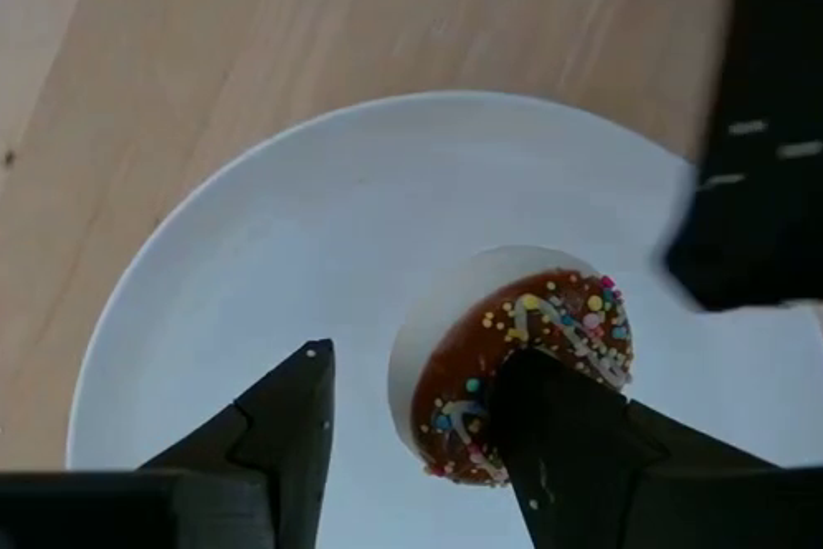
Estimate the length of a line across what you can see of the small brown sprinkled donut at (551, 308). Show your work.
Real size ≈ 5.1 cm
Edge pixels: (406, 441), (605, 275)
Size in the image = √((605 − 406)² + (441 − 275)²) = 259 px
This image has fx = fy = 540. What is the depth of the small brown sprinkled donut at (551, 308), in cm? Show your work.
Distance = focal length × real size / size in the image = 540 × 5.1 / 259 = 10.6 cm
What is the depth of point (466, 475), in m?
0.100
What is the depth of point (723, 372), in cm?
14.7
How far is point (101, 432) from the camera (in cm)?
14.2
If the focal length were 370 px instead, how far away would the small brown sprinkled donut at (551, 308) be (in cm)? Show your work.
Distance = focal length × real size / size in the image = 370 × 5.1 / 259 = 7.3 cm
